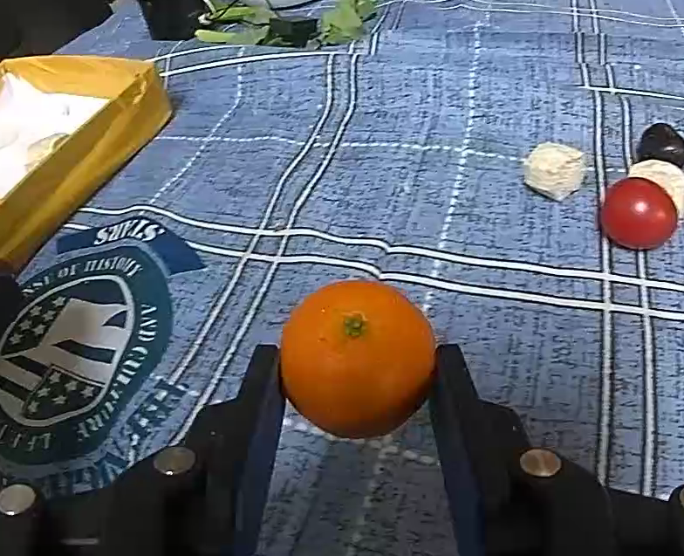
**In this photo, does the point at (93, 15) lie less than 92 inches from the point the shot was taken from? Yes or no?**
yes

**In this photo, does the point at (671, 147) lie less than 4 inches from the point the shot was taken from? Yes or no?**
no

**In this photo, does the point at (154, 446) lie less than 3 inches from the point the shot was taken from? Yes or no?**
no

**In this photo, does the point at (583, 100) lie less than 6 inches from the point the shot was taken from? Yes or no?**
no

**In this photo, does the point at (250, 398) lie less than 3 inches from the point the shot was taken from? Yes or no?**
no

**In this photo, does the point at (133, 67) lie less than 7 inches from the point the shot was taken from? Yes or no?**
no

